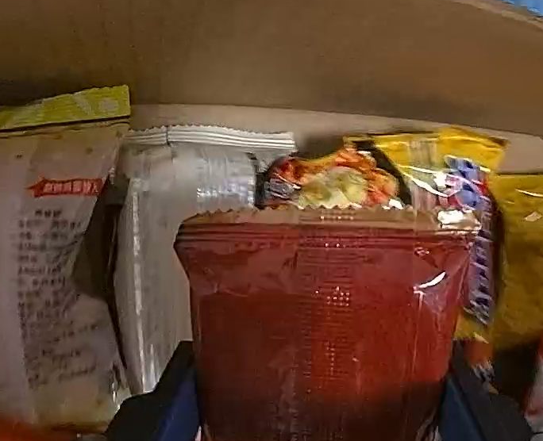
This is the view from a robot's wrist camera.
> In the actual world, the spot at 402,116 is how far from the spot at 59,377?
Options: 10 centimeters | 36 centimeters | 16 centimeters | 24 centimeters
16 centimeters
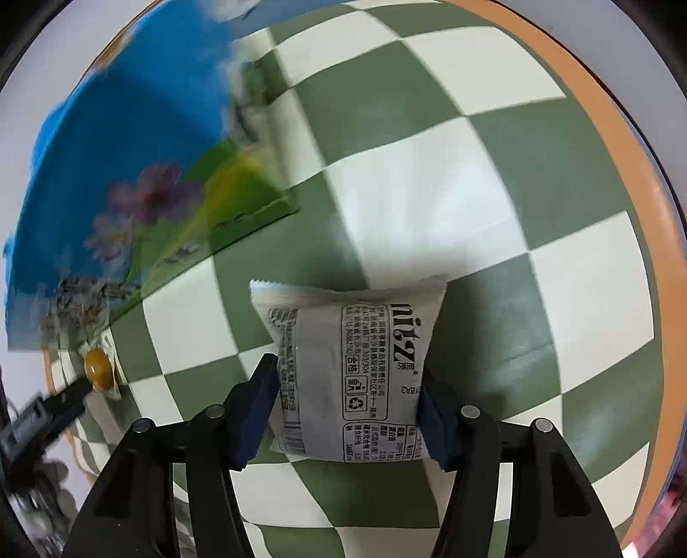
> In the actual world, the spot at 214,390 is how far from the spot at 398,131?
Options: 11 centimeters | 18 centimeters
18 centimeters
